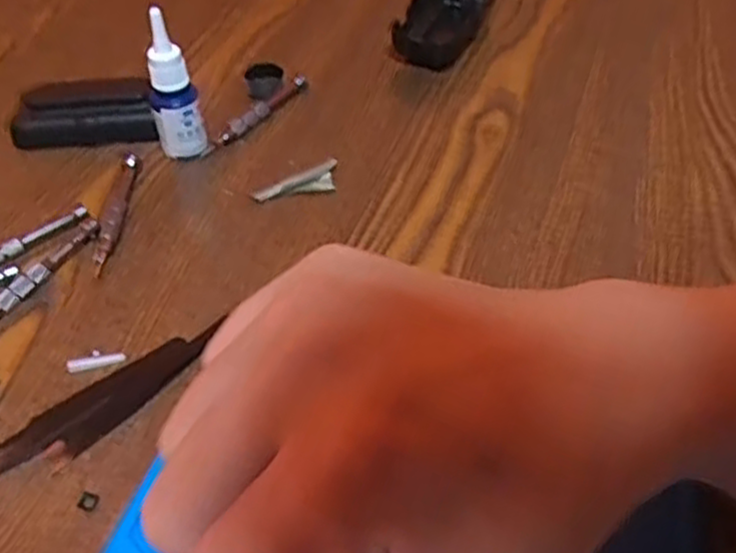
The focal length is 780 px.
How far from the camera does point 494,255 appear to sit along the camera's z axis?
43.3 cm

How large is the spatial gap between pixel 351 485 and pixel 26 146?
447 mm

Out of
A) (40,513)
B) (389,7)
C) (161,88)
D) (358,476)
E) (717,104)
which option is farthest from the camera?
(389,7)

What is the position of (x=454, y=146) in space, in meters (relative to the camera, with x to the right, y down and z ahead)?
(0.056, -0.085, 0.508)

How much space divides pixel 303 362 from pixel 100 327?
0.273m

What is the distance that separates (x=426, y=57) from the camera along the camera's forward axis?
1.862 ft

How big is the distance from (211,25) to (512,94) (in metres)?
0.253

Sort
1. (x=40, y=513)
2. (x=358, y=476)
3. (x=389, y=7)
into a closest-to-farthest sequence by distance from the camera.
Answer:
(x=358, y=476) → (x=40, y=513) → (x=389, y=7)

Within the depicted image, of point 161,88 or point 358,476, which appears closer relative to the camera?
point 358,476

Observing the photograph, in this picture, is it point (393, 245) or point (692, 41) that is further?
point (692, 41)

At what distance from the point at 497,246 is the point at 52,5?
0.467 meters

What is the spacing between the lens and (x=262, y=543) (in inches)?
5.66

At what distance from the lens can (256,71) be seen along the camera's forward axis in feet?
1.837

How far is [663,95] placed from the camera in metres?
0.534

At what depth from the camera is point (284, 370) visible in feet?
0.529

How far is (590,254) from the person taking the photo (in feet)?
1.423

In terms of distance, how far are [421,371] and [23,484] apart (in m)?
0.256

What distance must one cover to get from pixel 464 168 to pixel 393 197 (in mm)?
52

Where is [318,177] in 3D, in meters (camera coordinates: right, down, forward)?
(-0.030, -0.061, 0.477)

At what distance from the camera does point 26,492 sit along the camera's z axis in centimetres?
33.6

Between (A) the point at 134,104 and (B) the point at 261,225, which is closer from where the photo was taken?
(B) the point at 261,225

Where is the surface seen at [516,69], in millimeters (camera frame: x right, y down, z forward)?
(106, -149, 561)

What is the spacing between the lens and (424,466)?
144 mm
